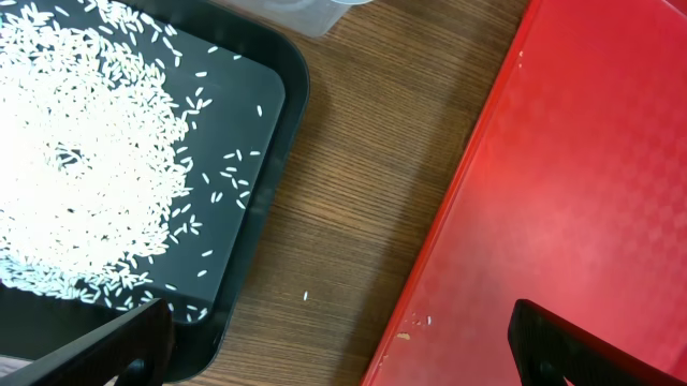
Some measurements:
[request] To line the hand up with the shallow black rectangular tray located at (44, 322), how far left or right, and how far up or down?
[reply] left by 0.162 m, then down by 0.072 m
